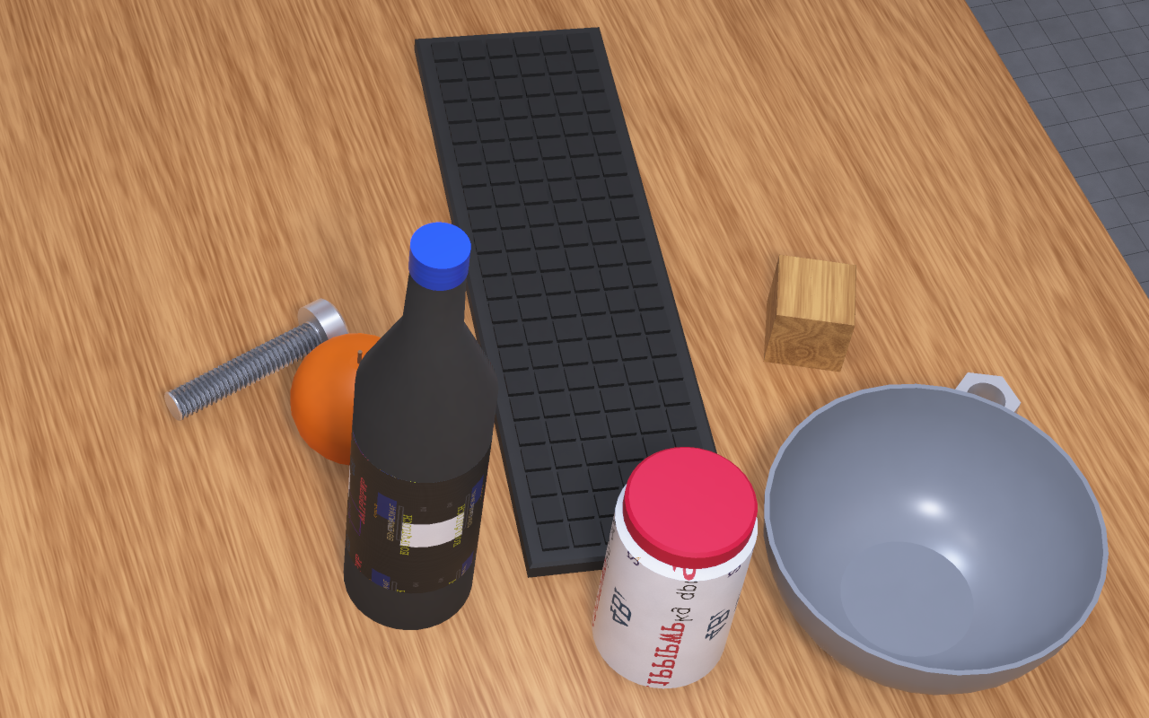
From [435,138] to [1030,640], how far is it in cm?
52.0

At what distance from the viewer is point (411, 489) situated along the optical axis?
1338 millimetres

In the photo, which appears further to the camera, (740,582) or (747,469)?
(747,469)

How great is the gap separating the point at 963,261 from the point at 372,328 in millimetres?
398

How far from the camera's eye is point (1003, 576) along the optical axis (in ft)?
4.932

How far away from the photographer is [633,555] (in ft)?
4.443

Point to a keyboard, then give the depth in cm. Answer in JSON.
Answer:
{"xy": [560, 279], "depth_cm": 160.1}

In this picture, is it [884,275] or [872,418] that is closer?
[872,418]

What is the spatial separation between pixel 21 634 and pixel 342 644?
0.594 ft

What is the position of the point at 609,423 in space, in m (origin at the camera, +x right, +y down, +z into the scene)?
(0.022, 0.039, 1.536)

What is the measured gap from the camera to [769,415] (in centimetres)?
157.4

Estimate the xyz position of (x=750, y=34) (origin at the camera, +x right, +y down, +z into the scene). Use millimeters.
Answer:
(125, -230, 1779)

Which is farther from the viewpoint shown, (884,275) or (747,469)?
(884,275)

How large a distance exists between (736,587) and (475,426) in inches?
7.11

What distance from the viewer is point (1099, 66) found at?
278.7cm

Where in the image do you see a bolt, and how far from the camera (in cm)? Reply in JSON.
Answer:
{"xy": [258, 361], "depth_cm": 152.5}

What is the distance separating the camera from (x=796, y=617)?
55.81 inches

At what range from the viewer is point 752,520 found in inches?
53.26

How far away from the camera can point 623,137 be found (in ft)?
5.532
